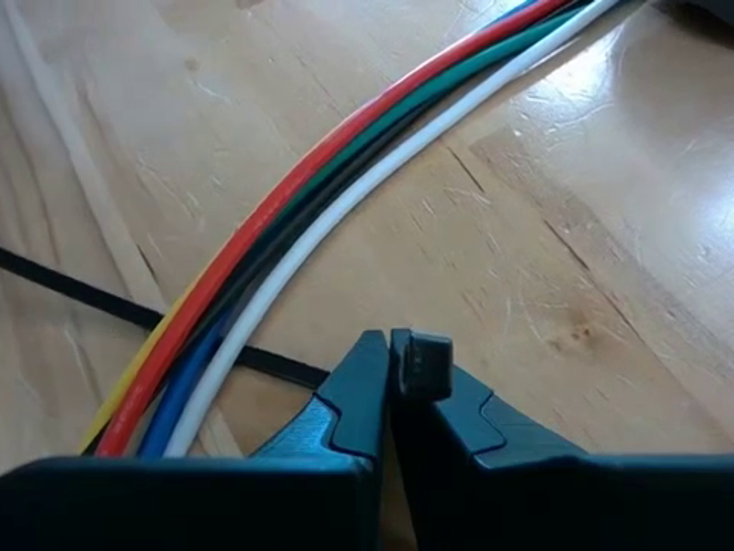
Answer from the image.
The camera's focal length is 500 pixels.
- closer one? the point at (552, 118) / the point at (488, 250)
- The point at (488, 250)
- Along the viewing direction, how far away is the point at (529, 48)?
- 15.7 centimetres
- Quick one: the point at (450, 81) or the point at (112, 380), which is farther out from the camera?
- The point at (450, 81)
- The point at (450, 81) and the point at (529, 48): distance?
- 3.0 centimetres
